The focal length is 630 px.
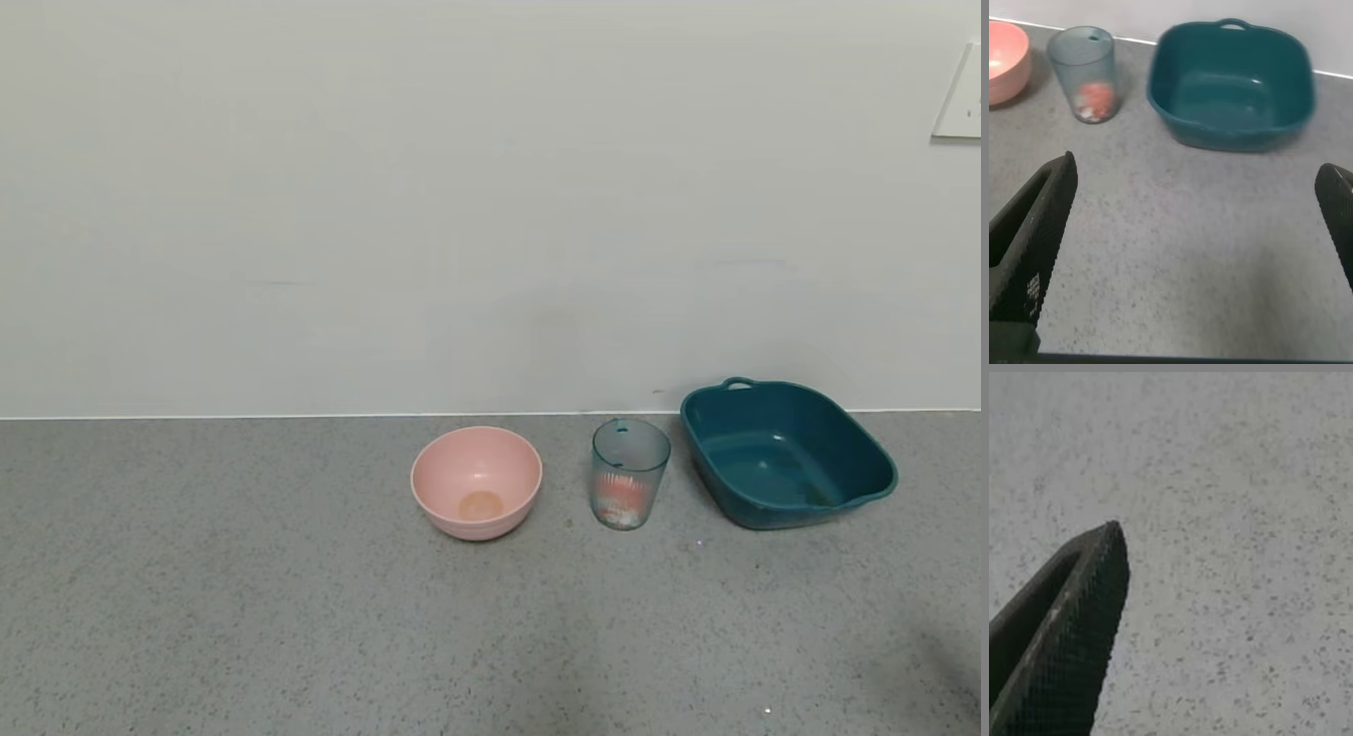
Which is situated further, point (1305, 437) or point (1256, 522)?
point (1305, 437)

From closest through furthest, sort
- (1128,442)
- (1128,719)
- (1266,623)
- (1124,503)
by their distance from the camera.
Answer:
(1128,719) < (1266,623) < (1124,503) < (1128,442)

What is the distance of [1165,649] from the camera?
1.060 feet

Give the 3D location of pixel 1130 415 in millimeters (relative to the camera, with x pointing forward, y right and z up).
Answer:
(485, -27, 102)

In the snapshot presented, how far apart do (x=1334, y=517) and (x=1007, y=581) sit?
0.625 feet

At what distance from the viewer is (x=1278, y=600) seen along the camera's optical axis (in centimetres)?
33.1

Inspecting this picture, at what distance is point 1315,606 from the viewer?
12.70 inches

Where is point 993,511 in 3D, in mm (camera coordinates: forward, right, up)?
(428, -108, 27)

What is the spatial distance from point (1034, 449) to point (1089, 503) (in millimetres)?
83

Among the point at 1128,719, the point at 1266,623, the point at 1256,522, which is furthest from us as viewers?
the point at 1256,522

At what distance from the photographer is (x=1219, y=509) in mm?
392

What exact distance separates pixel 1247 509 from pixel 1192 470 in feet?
0.18

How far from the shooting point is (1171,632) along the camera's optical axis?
330mm

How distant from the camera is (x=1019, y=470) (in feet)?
1.50

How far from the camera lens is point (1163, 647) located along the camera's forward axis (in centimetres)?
32.3

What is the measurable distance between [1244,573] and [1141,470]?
0.401ft

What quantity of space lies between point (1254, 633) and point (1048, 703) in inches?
9.28

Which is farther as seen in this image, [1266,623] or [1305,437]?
[1305,437]

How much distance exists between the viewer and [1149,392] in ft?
1.65

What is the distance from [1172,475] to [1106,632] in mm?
316

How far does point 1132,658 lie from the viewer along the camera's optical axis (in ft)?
1.06

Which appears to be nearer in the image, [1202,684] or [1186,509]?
[1202,684]

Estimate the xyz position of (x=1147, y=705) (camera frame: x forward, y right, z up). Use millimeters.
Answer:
(301, -10, -71)
